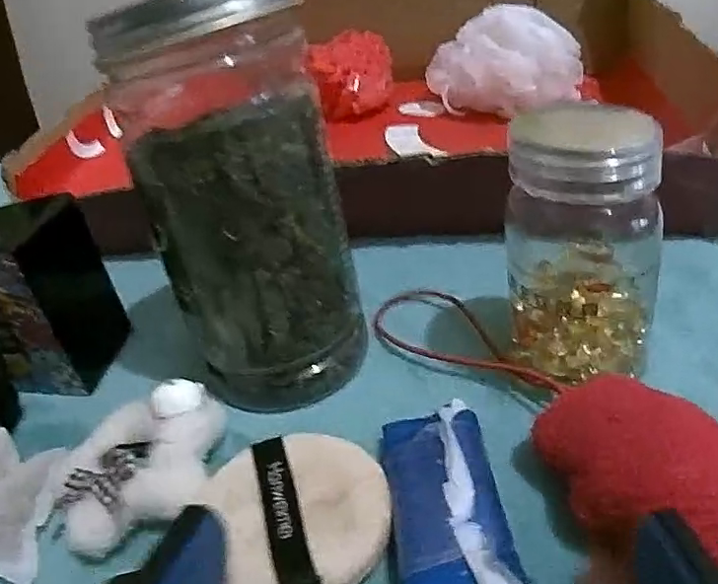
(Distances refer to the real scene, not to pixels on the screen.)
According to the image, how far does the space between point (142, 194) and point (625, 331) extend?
136mm

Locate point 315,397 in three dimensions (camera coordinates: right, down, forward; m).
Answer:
(-0.014, 0.032, 0.187)

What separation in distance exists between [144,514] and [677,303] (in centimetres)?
18.5

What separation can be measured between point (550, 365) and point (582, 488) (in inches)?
1.91

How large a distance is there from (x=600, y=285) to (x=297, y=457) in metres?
0.089

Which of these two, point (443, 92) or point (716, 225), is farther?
point (443, 92)

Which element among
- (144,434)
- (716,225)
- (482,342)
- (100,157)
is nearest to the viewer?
(144,434)

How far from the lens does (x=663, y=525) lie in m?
0.092

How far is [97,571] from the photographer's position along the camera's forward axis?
0.144m

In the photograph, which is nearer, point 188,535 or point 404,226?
point 188,535

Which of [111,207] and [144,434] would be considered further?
[111,207]

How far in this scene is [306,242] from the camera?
16.6cm

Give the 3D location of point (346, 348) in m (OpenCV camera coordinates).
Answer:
(-0.004, 0.017, 0.189)

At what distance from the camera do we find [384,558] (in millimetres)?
135

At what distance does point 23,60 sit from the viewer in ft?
4.851

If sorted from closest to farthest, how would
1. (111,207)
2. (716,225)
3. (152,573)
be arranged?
1. (152,573)
2. (716,225)
3. (111,207)

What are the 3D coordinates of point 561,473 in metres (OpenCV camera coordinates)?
(0.047, 0.042, 0.133)

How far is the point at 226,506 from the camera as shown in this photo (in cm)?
14.3

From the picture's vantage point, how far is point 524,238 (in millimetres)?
150

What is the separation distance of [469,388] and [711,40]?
4.210ft

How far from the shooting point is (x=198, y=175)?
146 mm

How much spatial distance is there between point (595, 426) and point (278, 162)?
0.328ft

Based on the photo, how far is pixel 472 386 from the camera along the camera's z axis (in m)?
0.180
